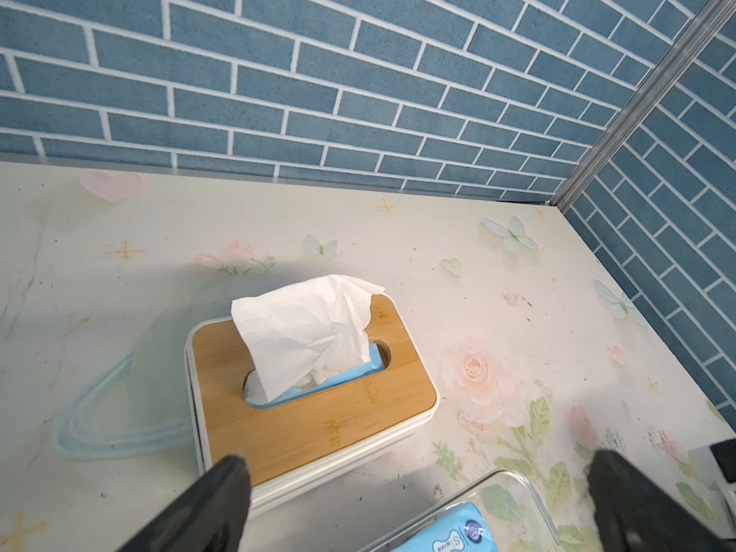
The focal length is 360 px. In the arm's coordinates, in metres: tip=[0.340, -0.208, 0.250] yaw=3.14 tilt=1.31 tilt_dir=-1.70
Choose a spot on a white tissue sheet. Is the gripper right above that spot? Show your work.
White tissue sheet: at (307, 327)
Spot straight below the gripper: below the picture
Offset right in the picture ≈ -0.030 m
Offset up in the picture ≈ 0.100 m
Picture right, in the arm's axes = (cos(yaw), sin(yaw)) = (cos(3.14), sin(3.14)) = (-1.000, 0.002)
Picture up, in the arm's axes = (-sin(yaw), cos(yaw)) = (-0.002, -1.000)
Move = offset right * picture right + offset up * picture up = -0.030 * (-1.000, 0.002) + 0.100 * (-0.002, -1.000) = (0.030, -0.100) m
New position = tip + move = (0.340, -0.208) + (0.030, -0.100) = (0.370, -0.308) m
Length of the move = sqrt(0.030^2 + (-0.100)^2) = 0.104 m
Lined up (within 0.02 m)? 0.104 >= 0.02, so no
